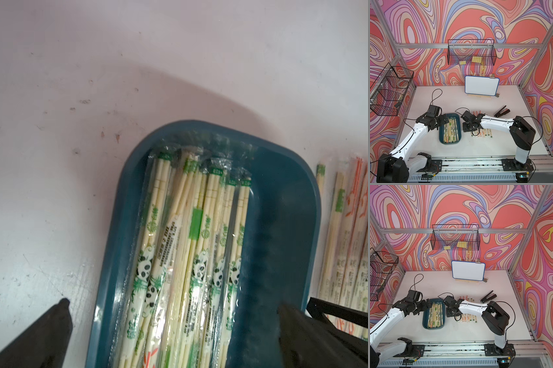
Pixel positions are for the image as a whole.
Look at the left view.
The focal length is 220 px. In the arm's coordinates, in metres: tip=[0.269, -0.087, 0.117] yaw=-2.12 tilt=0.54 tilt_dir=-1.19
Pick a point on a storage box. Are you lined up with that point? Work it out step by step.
Storage box: pixel (284, 221)
Going straight down, the gripper lands at: (133, 254)
Gap right in the picture ≈ 0.126 m
Gap up in the picture ≈ 0.023 m
Picture right, in the arm's axes = (cos(yaw), sin(yaw)) = (cos(-2.12), sin(-2.12)) = (-0.522, -0.853)
Picture up, in the arm's axes = (-sin(yaw), cos(yaw)) = (0.853, -0.522)
Move = gap right · picture right + gap up · picture up = 0.126 · (-0.522, -0.853) + 0.023 · (0.853, -0.522) = (-0.046, -0.119) m
Goal = tip + move = (0.269, -0.087) + (-0.046, -0.119) = (0.223, -0.206) m
Length of the move = √((-0.046)² + (-0.119)²) = 0.128 m
Lined up (within 0.02 m)? 0.128 ≥ 0.02, so no
